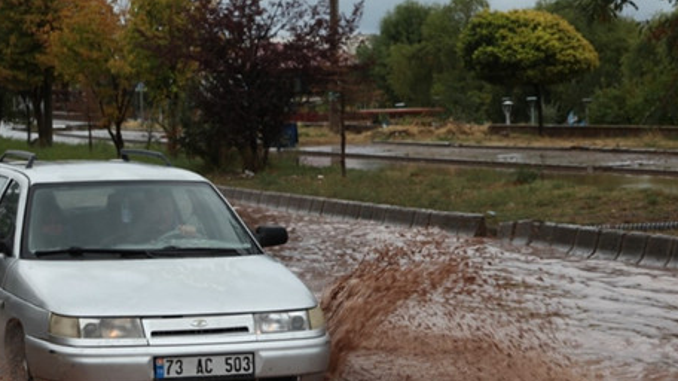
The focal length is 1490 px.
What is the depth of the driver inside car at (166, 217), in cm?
879.7
